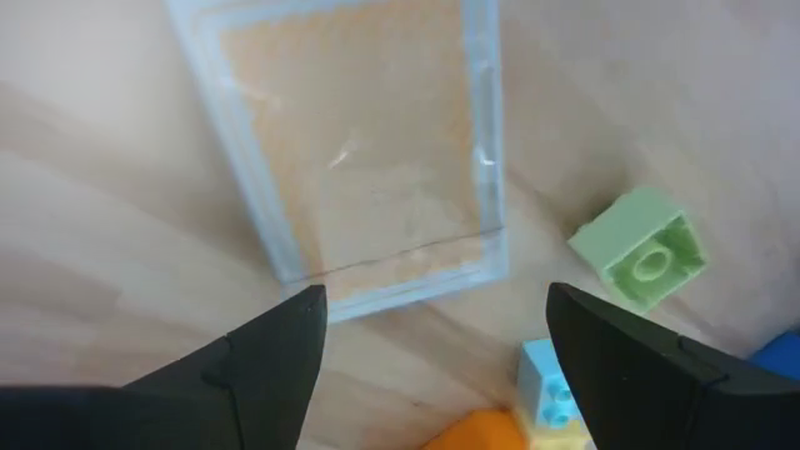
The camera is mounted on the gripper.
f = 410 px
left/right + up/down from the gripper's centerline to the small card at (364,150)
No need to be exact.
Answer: left 0.02 m, then up 0.04 m
